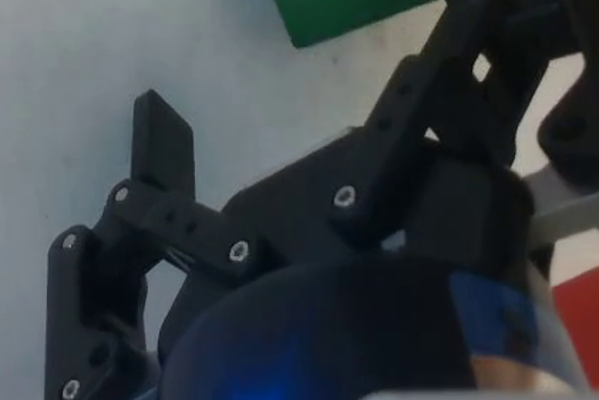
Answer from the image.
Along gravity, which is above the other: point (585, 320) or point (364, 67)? point (585, 320)
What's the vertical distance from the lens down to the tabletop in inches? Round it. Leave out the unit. 10
